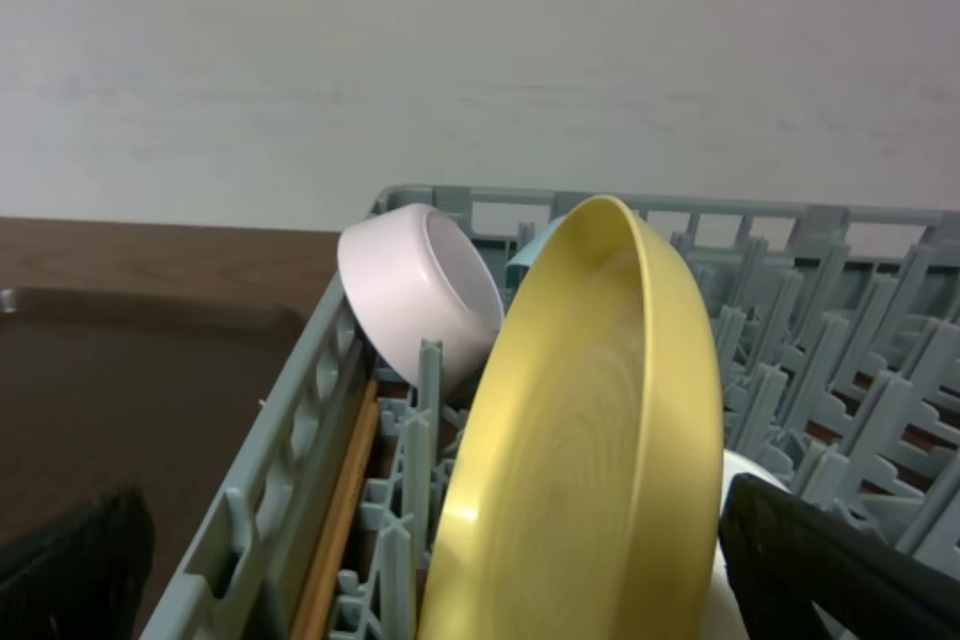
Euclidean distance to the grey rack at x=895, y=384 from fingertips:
0.27 metres
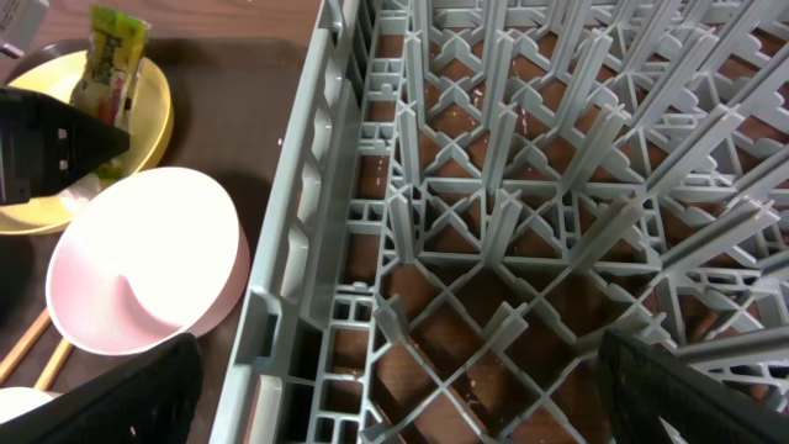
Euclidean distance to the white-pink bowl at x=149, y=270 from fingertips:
0.25 metres
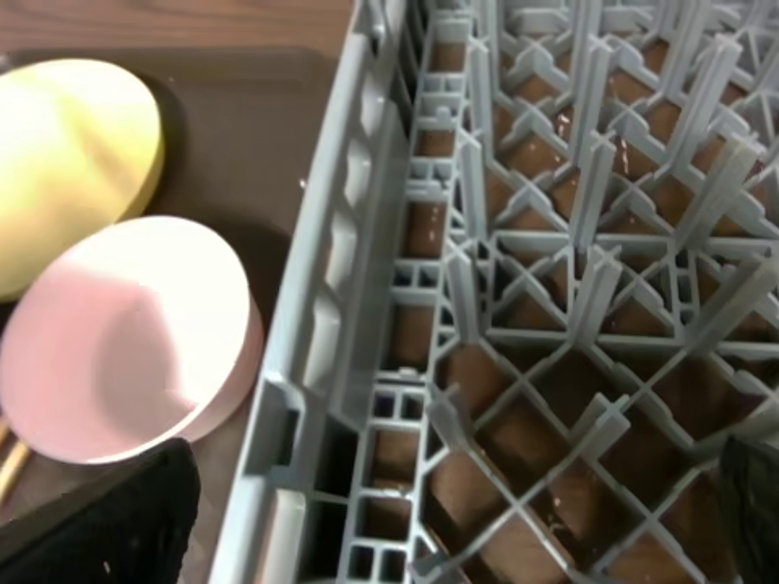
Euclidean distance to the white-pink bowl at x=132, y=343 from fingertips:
0.25 metres
